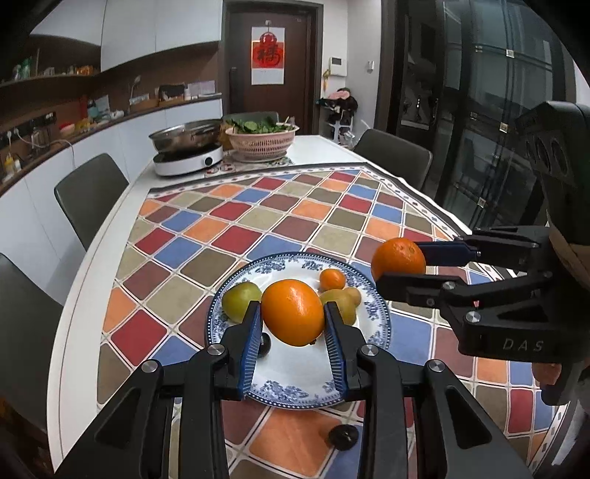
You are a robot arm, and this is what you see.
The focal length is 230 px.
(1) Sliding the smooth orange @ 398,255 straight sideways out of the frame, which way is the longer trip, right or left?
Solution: left
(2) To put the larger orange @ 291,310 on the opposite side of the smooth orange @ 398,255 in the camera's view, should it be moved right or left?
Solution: right
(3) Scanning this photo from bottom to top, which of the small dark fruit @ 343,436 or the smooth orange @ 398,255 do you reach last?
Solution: the smooth orange
